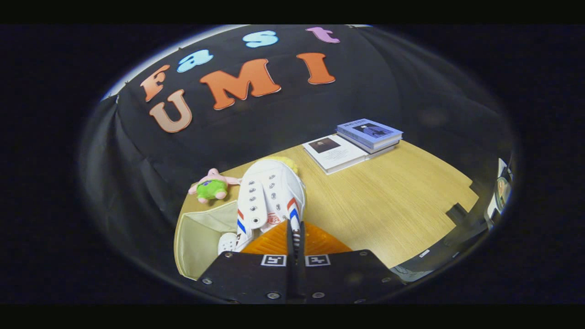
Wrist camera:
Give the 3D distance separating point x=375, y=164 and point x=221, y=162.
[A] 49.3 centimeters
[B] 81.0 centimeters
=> [B] 81.0 centimeters
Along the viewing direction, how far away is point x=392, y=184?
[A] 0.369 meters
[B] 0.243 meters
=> [A] 0.369 meters
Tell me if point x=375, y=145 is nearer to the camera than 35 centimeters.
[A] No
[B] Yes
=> [A] No
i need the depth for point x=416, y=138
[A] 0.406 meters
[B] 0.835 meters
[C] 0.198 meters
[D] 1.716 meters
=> [B] 0.835 meters
